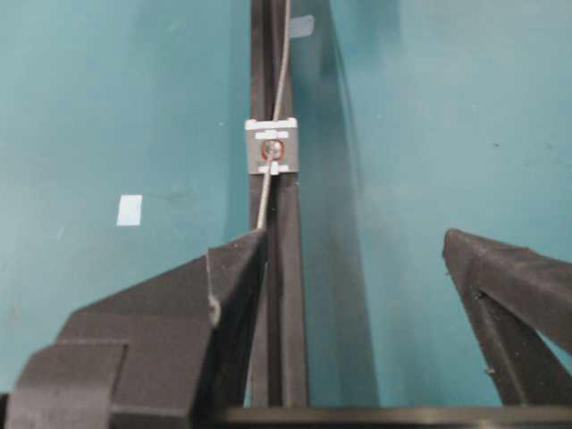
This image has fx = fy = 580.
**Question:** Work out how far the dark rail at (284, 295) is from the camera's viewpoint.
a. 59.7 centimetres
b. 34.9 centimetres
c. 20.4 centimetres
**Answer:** c

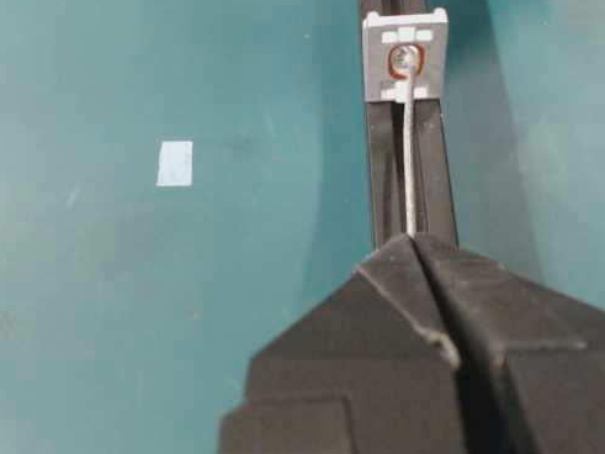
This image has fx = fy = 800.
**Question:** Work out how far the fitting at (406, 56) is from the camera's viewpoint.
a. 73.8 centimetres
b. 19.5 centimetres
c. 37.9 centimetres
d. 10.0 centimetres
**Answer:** b

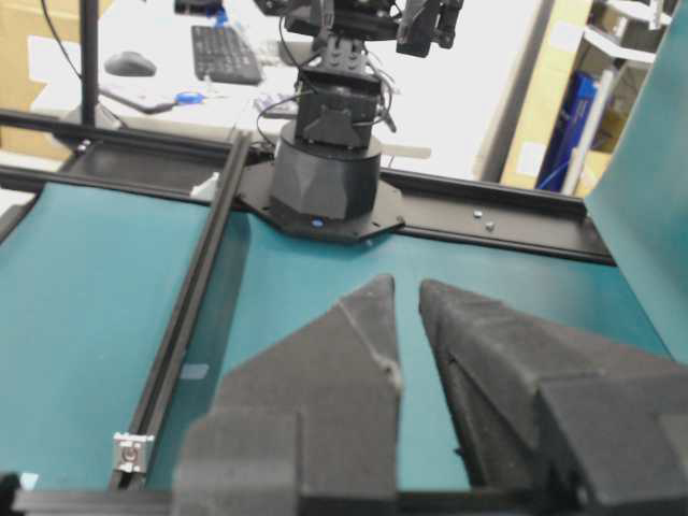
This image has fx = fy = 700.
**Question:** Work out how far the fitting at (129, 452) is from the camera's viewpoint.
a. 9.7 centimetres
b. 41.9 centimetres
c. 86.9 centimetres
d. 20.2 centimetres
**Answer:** b

